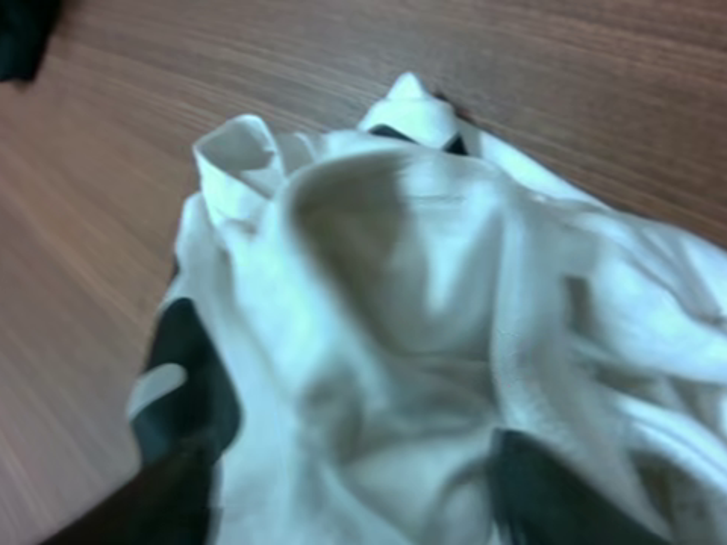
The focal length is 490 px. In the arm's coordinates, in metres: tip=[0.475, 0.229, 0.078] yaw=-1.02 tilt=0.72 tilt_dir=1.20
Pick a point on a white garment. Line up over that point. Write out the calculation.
White garment: pixel (439, 303)
Spot straight below the gripper: (402, 434)
Offset right in the image ≈ 0.002 m
Offset up in the image ≈ 0.030 m
Image right, in the arm's axes = (cos(yaw), sin(yaw)) = (cos(-1.02), sin(-1.02)) = (0.523, -0.852)
Image up, in the arm's axes = (-sin(yaw), cos(yaw)) = (0.852, 0.523)
Move = offset right · image right + offset up · image up = 0.002 · (0.523, -0.852) + 0.030 · (0.852, 0.523) = (0.027, 0.014) m
Target = tip + move = (0.475, 0.229) + (0.027, 0.014) = (0.502, 0.243) m
Length of the move = √(0.027² + 0.014²) = 0.030 m
Already lined up (within 0.02 m)? 0.030 ≥ 0.02, so no
